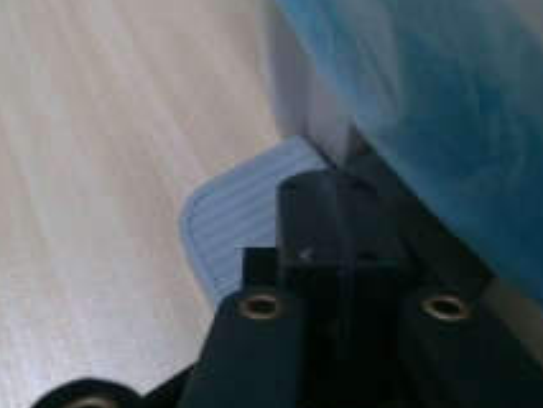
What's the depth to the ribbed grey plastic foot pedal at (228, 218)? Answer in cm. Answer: Roughly 10 centimeters.
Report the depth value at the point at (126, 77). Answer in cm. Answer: Roughly 16 centimeters.
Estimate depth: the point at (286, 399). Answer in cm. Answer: Roughly 5 centimeters.
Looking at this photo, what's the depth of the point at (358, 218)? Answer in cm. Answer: Roughly 8 centimeters.
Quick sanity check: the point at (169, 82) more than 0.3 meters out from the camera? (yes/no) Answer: No.
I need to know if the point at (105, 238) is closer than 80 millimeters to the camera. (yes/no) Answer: No.
